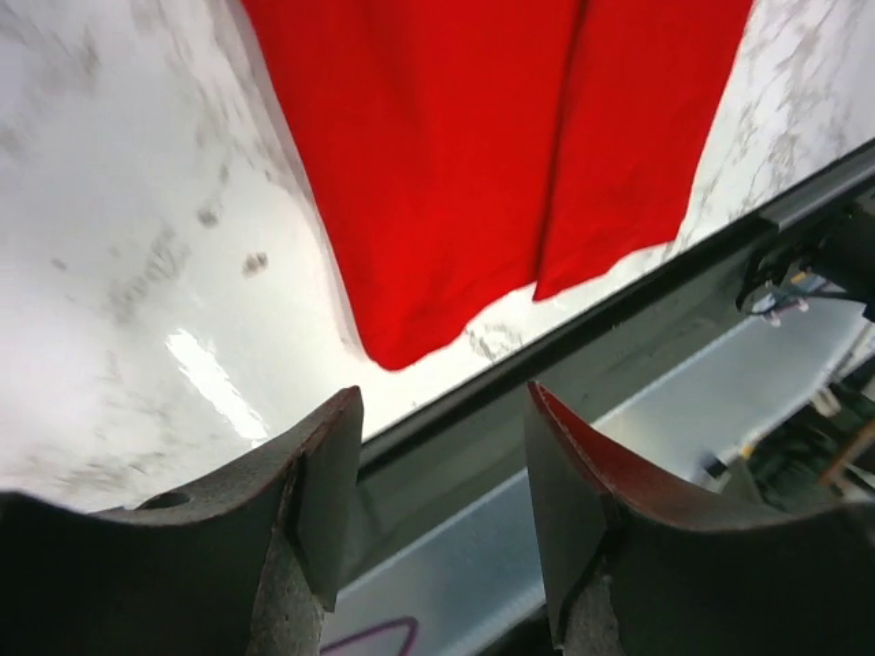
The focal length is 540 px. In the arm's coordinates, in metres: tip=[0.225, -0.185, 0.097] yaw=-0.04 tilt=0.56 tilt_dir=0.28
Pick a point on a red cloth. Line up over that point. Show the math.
Red cloth: pixel (439, 122)
Where the gripper would land: (321, 249)
Offset right in the picture ≈ 0.049 m
Offset up in the picture ≈ 0.042 m
Picture right, in the arm's axes = (cos(yaw), sin(yaw)) = (cos(-0.04), sin(-0.04)) = (0.999, -0.040)
Picture up, in the arm's axes = (-sin(yaw), cos(yaw)) = (0.040, 0.999)
Move = offset right × picture right + offset up × picture up = 0.049 × (0.999, -0.040) + 0.042 × (0.040, 0.999) = (0.051, 0.040) m
Target = tip + move = (0.225, -0.185) + (0.051, 0.040) = (0.276, -0.145) m
Distance to move = √(0.051² + 0.040²) = 0.065 m
Lined up already (within 0.02 m)? 0.065 ≥ 0.02, so no
